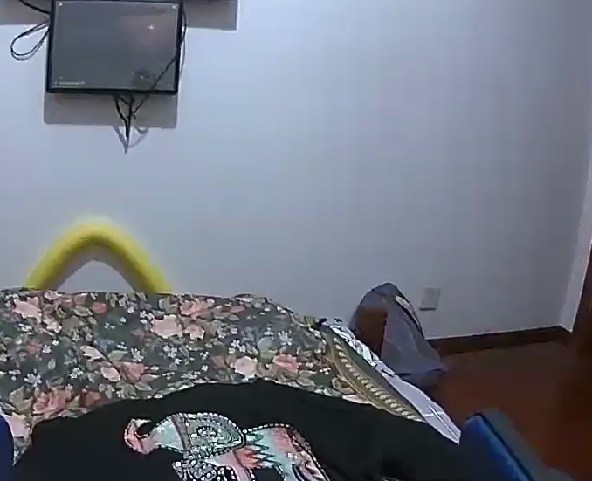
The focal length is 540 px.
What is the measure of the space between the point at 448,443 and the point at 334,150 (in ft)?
4.474

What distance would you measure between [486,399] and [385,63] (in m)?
1.289

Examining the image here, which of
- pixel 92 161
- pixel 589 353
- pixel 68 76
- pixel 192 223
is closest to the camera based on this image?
pixel 68 76

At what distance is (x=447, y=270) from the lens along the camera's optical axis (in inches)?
84.83

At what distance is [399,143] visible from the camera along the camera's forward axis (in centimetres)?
193.1

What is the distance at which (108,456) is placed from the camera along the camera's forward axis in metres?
0.485

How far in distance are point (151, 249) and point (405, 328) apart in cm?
91.0

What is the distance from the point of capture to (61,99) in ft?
4.909

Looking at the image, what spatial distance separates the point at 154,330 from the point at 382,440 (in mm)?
521

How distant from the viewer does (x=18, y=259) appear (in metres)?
1.565

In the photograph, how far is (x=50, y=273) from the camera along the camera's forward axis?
1.592 meters

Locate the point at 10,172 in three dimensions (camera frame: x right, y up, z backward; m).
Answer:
(-0.881, 0.221, -1.493)

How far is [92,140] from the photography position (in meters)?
1.563

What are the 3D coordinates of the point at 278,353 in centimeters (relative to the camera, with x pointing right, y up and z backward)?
(-2.8, -19.7, -92.5)

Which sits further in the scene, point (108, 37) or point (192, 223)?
point (192, 223)

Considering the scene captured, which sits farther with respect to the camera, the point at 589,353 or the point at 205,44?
the point at 589,353

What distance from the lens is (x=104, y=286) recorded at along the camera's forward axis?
1.677m
